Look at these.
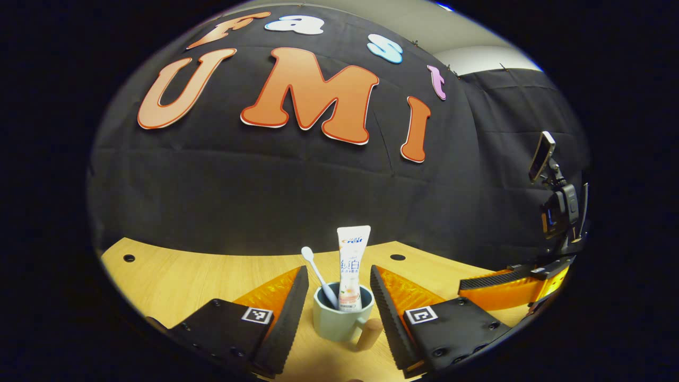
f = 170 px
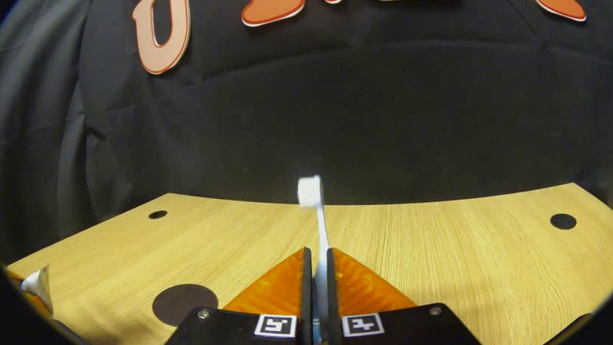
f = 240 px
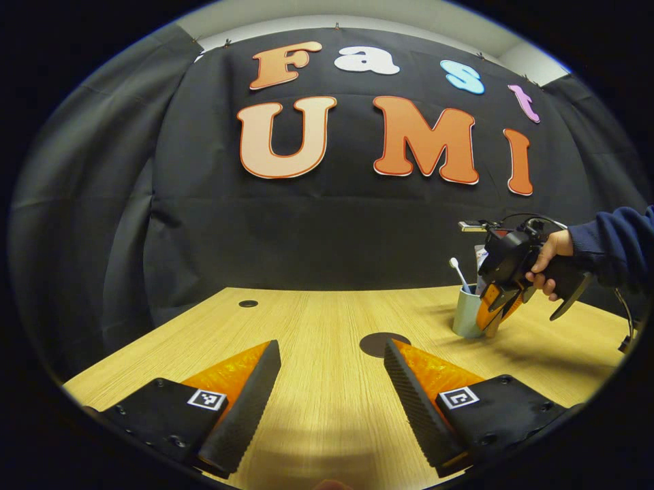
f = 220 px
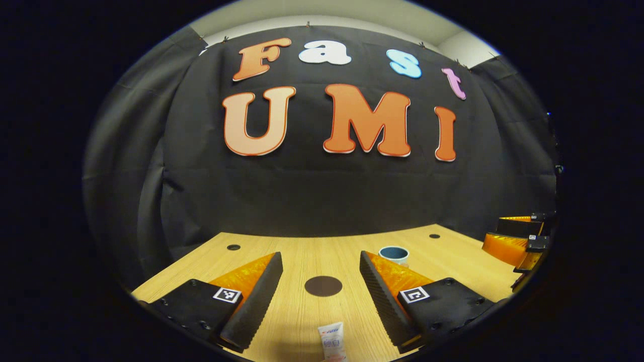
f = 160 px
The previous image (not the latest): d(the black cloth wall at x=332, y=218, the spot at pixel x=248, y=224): 0.271 m
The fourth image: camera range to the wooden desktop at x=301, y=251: 0.509 m
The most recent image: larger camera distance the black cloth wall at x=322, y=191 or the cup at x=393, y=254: the black cloth wall
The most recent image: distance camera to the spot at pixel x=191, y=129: 0.520 m
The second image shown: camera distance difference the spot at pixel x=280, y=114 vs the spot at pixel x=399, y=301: 0.326 m
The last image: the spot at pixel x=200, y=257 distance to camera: 0.372 m
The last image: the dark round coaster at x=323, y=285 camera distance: 0.324 m
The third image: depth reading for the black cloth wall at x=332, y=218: 0.663 m
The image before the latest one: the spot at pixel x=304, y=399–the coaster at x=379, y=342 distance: 0.209 m
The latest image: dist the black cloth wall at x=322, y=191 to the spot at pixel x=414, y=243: 0.439 m
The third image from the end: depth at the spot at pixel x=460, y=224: 0.302 m
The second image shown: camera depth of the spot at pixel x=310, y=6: 0.287 m
